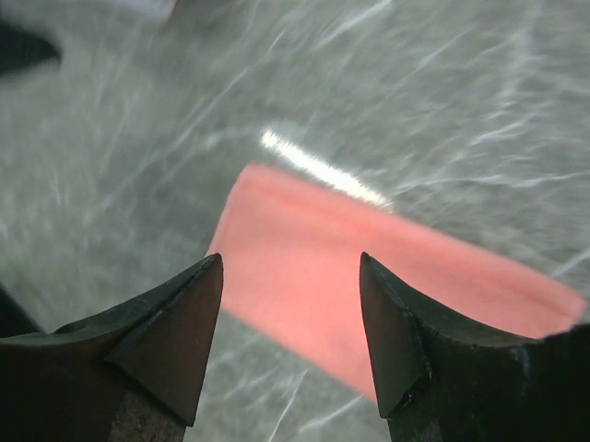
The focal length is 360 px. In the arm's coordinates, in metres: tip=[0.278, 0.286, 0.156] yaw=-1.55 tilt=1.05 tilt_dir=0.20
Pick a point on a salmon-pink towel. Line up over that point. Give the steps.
Salmon-pink towel: at (291, 237)
Spot straight below the gripper: (350, 269)
Offset right in the image: about -0.049 m
Offset up in the image: about 0.026 m
Image right, in the arm's axes = (cos(yaw), sin(yaw)) = (cos(-1.55), sin(-1.55)) = (0.021, -1.000)
Image up, in the arm's axes = (-sin(yaw), cos(yaw)) = (1.000, 0.021)
Move = offset right * image right + offset up * image up = -0.049 * (0.021, -1.000) + 0.026 * (1.000, 0.021) = (0.025, 0.050) m
Goal = tip + move = (0.278, 0.286) + (0.025, 0.050) = (0.303, 0.336) m
Length of the move = sqrt(0.025^2 + 0.050^2) = 0.056 m
Lined up before moving (within 0.02 m)? 0.056 >= 0.02, so no
